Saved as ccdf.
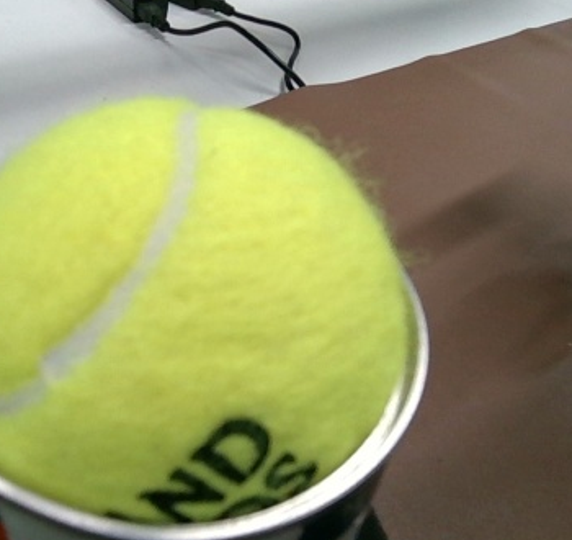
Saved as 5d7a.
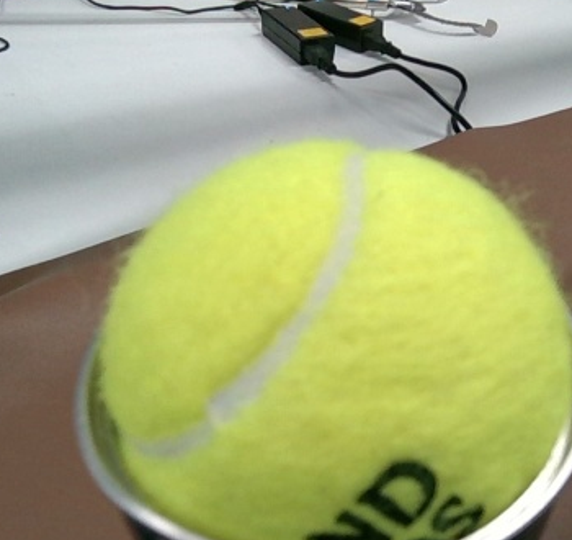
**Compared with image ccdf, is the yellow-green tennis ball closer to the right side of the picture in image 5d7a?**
Yes

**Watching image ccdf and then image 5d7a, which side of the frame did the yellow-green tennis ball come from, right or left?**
Left

